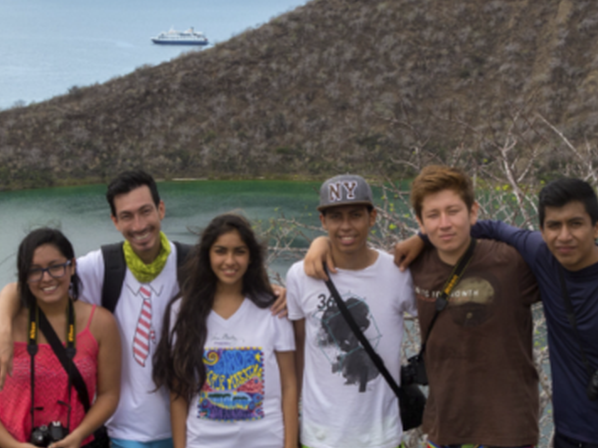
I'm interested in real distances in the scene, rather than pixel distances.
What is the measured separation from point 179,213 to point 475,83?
593 inches

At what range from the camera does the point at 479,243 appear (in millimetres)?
3511

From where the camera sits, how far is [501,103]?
37.8 meters

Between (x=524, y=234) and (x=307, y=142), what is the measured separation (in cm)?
3403

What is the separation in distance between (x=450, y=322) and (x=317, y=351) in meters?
0.51

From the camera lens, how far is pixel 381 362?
3557 millimetres

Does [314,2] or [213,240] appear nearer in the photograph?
[213,240]

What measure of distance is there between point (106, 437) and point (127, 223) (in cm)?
82

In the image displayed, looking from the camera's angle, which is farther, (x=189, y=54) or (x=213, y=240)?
(x=189, y=54)

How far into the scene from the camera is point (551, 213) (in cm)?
333

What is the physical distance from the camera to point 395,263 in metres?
3.64

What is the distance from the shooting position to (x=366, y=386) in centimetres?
356

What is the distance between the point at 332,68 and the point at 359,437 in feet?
122

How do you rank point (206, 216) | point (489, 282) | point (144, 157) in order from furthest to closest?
point (144, 157), point (206, 216), point (489, 282)

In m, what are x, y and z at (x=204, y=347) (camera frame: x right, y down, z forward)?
(-0.35, 0.46, 3.61)

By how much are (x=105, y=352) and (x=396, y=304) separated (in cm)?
108

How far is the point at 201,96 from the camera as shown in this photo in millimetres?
39980

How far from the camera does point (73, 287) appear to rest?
3.68 meters

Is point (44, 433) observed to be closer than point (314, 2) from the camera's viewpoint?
Yes

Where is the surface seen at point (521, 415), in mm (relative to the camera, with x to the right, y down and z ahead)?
(782, 672, 3435)

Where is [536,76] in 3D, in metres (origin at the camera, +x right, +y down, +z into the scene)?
(9.22, -5.71, 38.05)

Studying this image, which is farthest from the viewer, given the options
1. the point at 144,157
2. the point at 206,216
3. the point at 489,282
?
the point at 144,157

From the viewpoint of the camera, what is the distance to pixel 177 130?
1528 inches
